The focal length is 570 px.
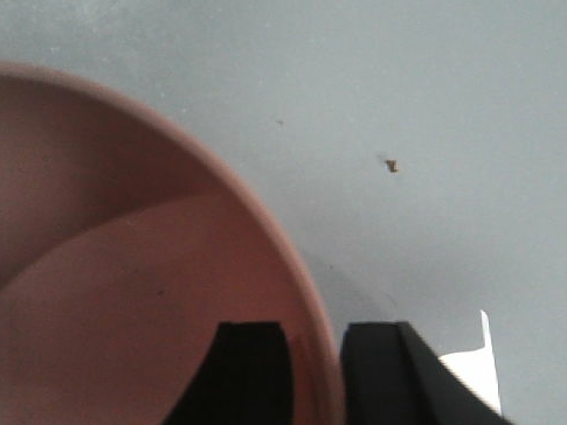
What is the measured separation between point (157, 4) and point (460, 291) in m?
0.12

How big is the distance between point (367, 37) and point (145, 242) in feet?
0.28

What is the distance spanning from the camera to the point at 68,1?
16.3cm

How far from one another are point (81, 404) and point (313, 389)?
84 mm

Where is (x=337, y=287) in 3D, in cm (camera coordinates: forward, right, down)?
(16.7, 1.6, 2.2)

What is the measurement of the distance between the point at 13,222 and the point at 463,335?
0.13 metres

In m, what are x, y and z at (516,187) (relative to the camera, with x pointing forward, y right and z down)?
(0.168, 0.069, -0.007)

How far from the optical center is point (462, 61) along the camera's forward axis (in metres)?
0.17

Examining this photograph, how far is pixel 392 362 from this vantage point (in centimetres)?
9.6

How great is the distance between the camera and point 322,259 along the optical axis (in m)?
0.17

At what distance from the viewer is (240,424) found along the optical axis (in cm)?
7.9

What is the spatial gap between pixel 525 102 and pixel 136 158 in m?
0.11

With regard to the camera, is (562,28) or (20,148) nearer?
(20,148)

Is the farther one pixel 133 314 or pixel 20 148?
pixel 133 314

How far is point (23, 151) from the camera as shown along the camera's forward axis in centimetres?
13.5

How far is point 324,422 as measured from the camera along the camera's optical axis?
10.2 centimetres

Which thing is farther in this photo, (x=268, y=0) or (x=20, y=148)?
(x=268, y=0)

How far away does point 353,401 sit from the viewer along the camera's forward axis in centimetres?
9.0

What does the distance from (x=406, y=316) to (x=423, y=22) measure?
3.40 inches

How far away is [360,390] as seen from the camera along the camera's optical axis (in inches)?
3.50

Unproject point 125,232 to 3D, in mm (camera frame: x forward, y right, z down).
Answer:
(162, -44, 6)
